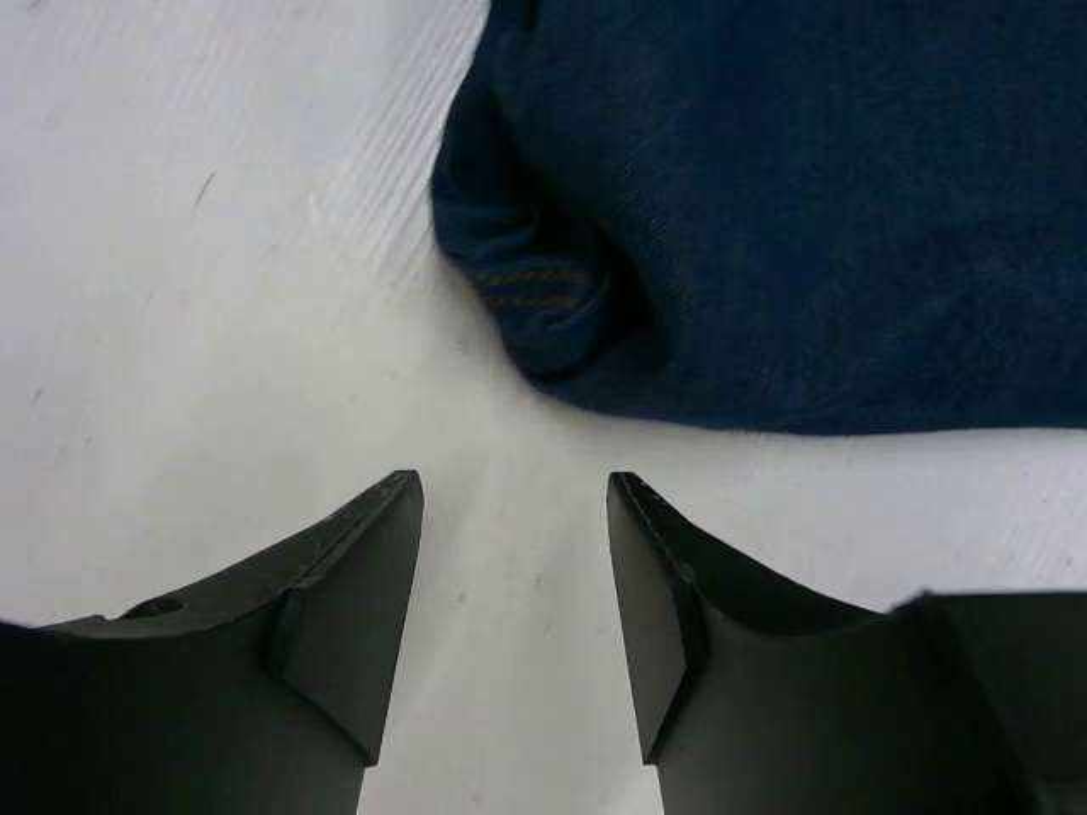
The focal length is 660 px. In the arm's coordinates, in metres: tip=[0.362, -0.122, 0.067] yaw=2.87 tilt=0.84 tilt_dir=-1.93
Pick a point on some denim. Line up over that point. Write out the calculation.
Denim: pixel (799, 216)
Where the gripper would land: (498, 459)
Gap right in the picture ≈ 0.076 m
Gap up in the picture ≈ 0.066 m
Picture right, in the arm's axes = (cos(yaw), sin(yaw)) = (cos(2.87), sin(2.87)) = (-0.963, 0.268)
Picture up, in the arm's axes = (-sin(yaw), cos(yaw)) = (-0.268, -0.963)
Move = gap right × picture right + gap up × picture up = 0.076 × (-0.963, 0.268) + 0.066 × (-0.268, -0.963) = (-0.091, -0.043) m
New position = tip + move = (0.362, -0.122) + (-0.091, -0.043) = (0.271, -0.165) m
Length of the move = √((-0.091)² + (-0.043)²) = 0.101 m
Lined up before the move (within 0.02 m)? 0.101 ≥ 0.02, so no
